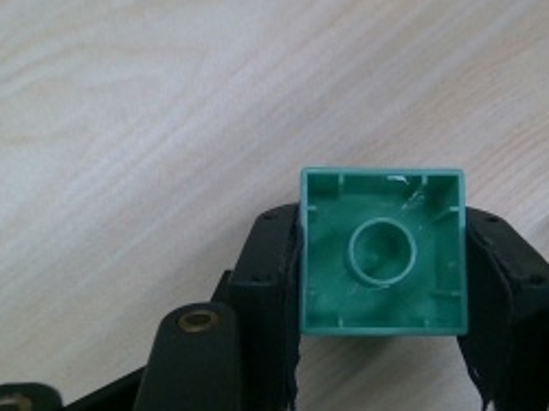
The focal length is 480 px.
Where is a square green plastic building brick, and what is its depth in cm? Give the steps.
Location: (411, 304)
Opposite edges: (384, 170), (384, 335)
Apparent size = 335 - 170 = 165 px
Actual size ~ 3.2 cm
Distance = focal length * actual size / apparent size = 480 * 3.2 / 165 = 9.3 cm
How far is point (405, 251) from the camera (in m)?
0.094
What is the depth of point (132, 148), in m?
0.131
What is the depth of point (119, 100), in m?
0.133
